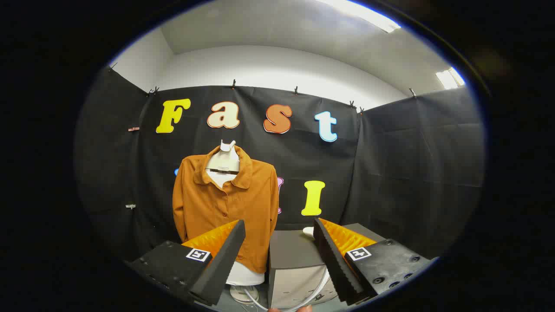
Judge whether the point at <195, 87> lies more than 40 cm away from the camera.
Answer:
yes
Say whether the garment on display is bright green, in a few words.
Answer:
No, it's brown-orange.
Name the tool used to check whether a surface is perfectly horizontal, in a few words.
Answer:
A spirit level.
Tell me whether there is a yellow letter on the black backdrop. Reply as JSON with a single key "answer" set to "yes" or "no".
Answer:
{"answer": "yes"}
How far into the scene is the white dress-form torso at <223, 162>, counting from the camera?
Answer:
52.3 cm
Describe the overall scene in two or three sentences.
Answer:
A brown-orange collared garment hangs on a white mannequin torso in front of black fabric backdrops decorated with large colourful letters. A grey box-like object and a white cord or tube sit near the bottom, between two dark gripper jaws with orange inner surfaces. The view is a circular fisheye image with a pale ceiling and bright lights at the top.
